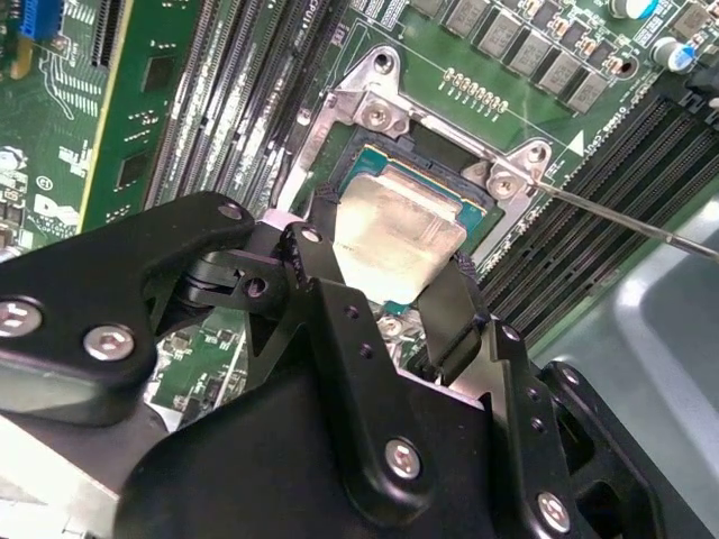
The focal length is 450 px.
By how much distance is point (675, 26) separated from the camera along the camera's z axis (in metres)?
0.12

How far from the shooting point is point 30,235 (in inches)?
6.40

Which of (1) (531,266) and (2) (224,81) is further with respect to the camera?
(1) (531,266)

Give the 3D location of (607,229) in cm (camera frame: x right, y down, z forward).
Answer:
(8.7, -1.3, 15.4)

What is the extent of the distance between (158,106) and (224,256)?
5.5 cm

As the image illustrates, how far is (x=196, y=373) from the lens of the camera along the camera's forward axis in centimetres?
20.6

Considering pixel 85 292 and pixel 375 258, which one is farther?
pixel 375 258

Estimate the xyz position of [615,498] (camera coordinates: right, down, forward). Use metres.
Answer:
(0.051, 0.046, 0.087)

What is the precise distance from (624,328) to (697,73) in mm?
87

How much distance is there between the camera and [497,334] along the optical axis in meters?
0.12

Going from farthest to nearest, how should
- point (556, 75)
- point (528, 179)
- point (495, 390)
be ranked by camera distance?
1. point (528, 179)
2. point (556, 75)
3. point (495, 390)

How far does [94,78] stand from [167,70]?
0.105 feet

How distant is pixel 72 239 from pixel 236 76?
0.07m

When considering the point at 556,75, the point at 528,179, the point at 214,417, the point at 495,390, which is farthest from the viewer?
the point at 528,179

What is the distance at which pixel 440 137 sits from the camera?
0.451ft

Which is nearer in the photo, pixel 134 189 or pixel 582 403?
pixel 582 403

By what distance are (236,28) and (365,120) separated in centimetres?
4.3

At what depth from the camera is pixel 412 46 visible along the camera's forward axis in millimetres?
123

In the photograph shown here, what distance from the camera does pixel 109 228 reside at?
3.12 inches

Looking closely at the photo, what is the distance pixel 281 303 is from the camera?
107 millimetres

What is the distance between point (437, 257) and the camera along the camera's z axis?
148 mm

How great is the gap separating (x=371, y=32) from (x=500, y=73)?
0.04m

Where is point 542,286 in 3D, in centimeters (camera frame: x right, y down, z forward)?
(7.1, 0.7, 17.0)
